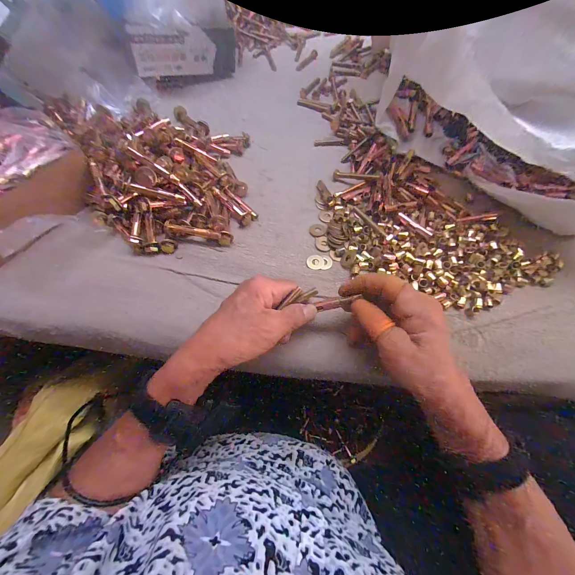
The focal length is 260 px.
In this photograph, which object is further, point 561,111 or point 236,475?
point 561,111

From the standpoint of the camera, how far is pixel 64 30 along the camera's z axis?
36.4 centimetres

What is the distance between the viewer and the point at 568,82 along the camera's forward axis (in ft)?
0.86

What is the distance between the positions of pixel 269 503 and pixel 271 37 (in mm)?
736

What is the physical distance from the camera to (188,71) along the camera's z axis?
429 millimetres

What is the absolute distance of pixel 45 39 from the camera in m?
0.36

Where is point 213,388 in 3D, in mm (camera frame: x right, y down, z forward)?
(-71, 97, 246)

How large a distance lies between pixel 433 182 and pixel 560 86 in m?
0.14

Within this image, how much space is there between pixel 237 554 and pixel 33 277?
0.33 m

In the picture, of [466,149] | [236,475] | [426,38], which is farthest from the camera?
[466,149]

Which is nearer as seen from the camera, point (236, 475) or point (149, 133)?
point (236, 475)

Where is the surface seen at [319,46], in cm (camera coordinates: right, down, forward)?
(6.2, -47.0, 50.0)

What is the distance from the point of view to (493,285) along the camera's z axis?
0.29m

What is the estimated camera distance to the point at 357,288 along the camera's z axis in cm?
22.6

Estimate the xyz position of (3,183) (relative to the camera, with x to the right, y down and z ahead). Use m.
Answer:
(-0.285, -0.104, 0.257)

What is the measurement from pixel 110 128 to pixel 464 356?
502 millimetres

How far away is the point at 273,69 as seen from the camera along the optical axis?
47.7 centimetres

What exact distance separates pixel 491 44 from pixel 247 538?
514mm

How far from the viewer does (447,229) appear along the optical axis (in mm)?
313

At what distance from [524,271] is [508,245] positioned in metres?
0.03

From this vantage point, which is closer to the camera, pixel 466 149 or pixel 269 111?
pixel 466 149

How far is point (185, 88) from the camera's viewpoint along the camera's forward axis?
0.43 metres

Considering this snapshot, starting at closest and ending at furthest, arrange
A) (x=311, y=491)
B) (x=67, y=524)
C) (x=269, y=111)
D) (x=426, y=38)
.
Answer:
(x=67, y=524) → (x=311, y=491) → (x=426, y=38) → (x=269, y=111)
